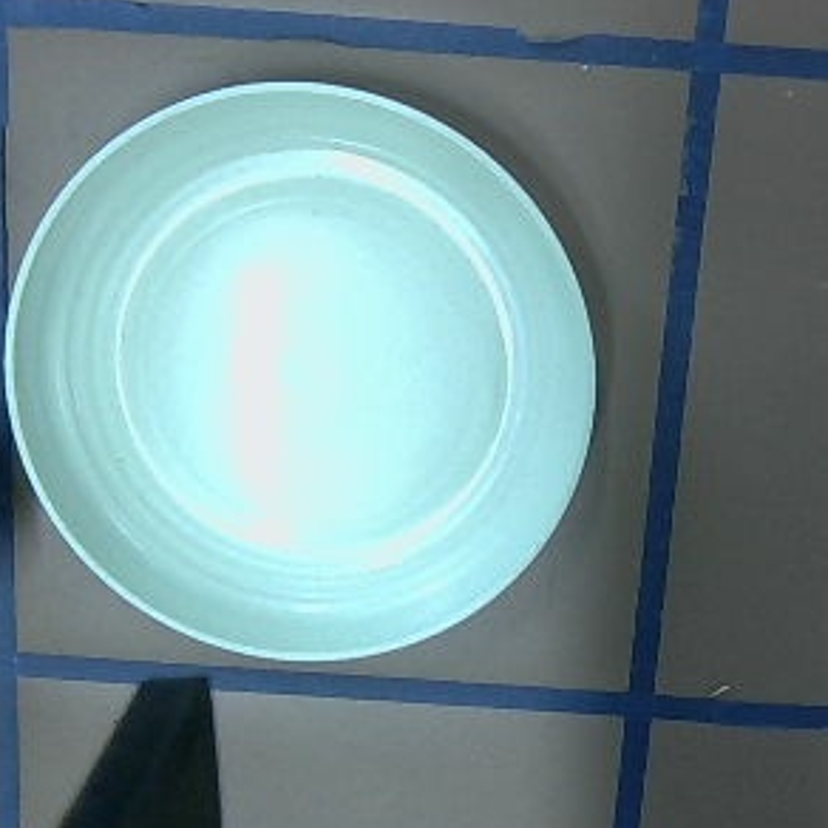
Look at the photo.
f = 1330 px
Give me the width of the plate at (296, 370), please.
19.7 centimeters

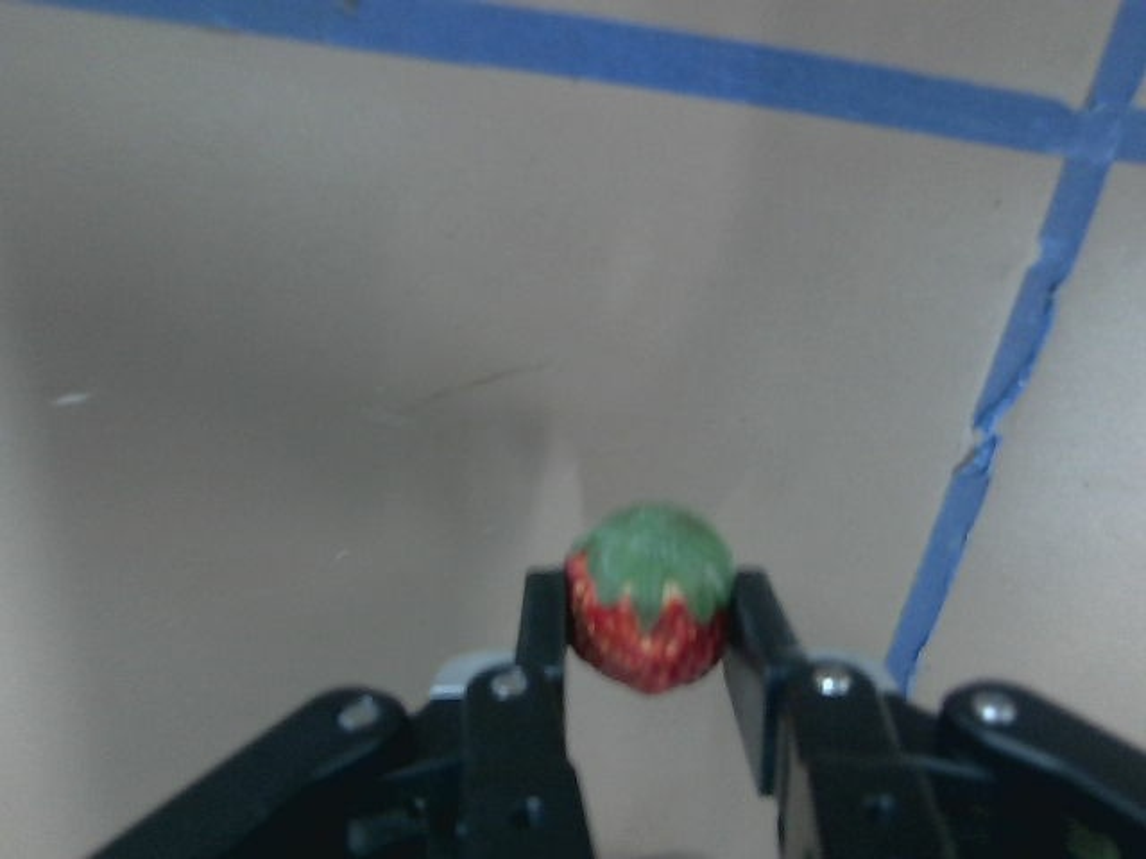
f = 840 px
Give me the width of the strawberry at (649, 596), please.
2.7 centimeters

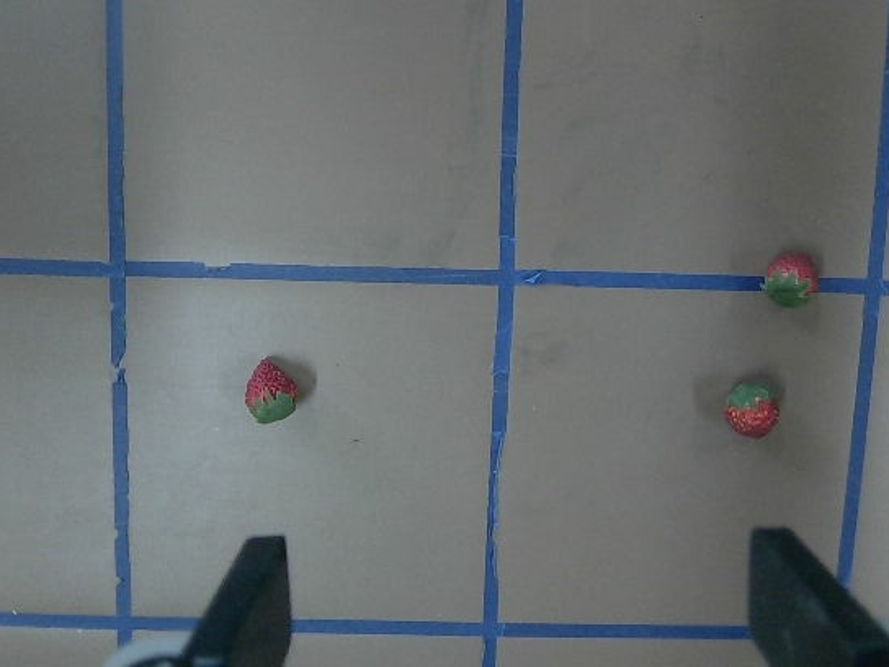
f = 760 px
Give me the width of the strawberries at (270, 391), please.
3.3 centimeters

